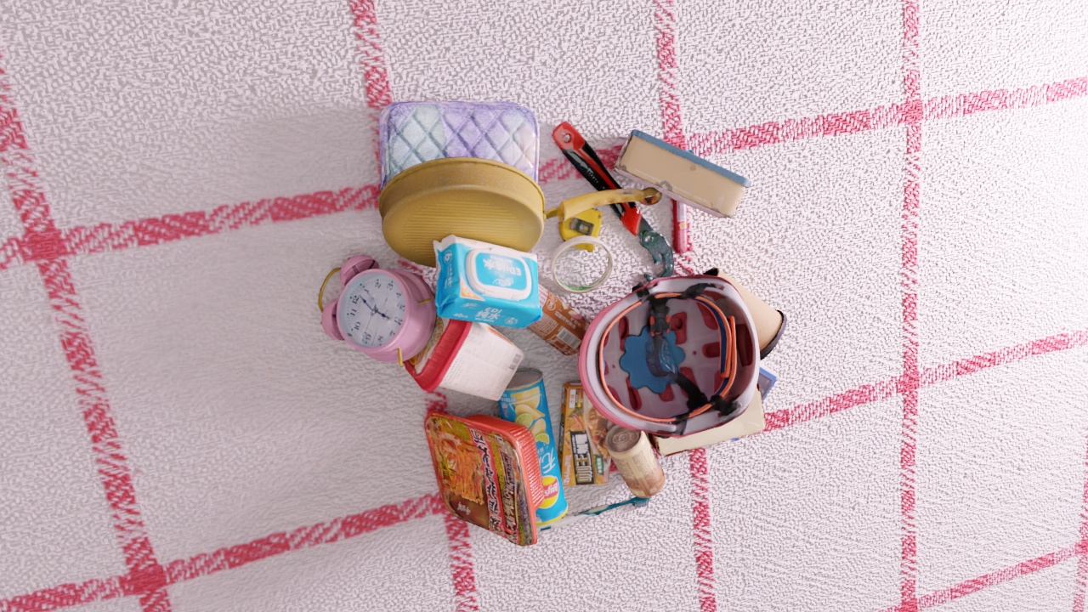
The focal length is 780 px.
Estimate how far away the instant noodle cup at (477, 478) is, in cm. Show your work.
Opposite edges: (494, 417), (494, 533)
Real size parallel to the image plane ≈ 15.5 cm
Size in the image = 533 - 417 = 116 px
Distance from the camera = focal length × real size / size in the image = 780 × 15.5 / 116 = 104.2 cm
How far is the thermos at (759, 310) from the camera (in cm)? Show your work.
Opposite edges: (713, 268), (770, 352)
Real size parallel to the image plane ≈ 14.7 cm
Size in the image = √((770 - 713)² + (352 - 268)²) = 102 px
Distance from the camera = focal length × real size / size in the image = 780 × 14.7 / 102 = 112.4 cm
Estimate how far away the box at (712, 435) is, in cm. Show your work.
Opposite edges: (659, 454), (762, 406)
Real size parallel to the image plane ≈ 16.5 cm
Size in the image = √((762 - 659)² + (454 - 406)²) = 114 px
Distance from the camera = focal length × real size / size in the image = 780 × 16.5 / 114 = 112.9 cm
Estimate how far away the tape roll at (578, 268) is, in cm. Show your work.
Opposite edges: (550, 264), (613, 264)
Real size parallel to the image plane ≈ 8.5 cm
Size in the image = 613 - 550 = 63 px
Distance from the camera = focal length × real size / size in the image = 780 × 8.5 / 63 = 105.2 cm
